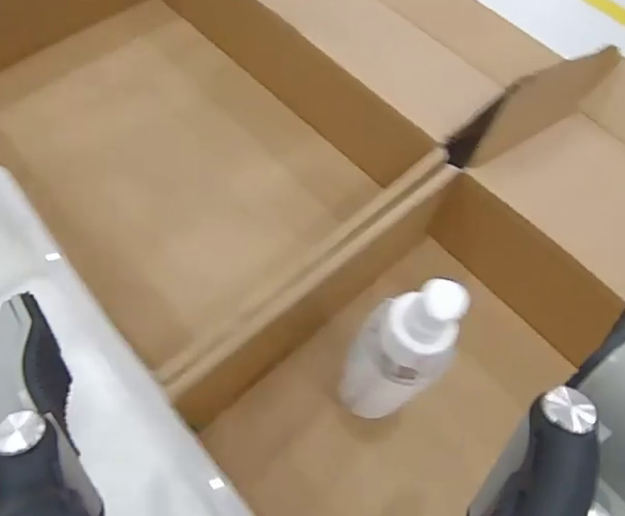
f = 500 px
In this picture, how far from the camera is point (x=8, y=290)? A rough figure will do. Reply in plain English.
It's roughly 0.31 m from the lens.
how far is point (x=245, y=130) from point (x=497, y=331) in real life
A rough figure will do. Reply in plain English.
Best guess: 0.23 m.
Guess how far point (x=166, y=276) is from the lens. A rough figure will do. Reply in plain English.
Roughly 0.32 m from the viewpoint.
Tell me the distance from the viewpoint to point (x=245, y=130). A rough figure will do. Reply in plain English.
Approximately 0.38 m.
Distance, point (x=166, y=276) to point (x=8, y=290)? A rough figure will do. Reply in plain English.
Close to 0.10 m.
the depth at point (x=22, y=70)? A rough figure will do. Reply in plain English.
About 0.39 m from the camera.
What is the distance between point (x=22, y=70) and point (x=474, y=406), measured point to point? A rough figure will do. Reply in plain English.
The distance is about 0.42 m.
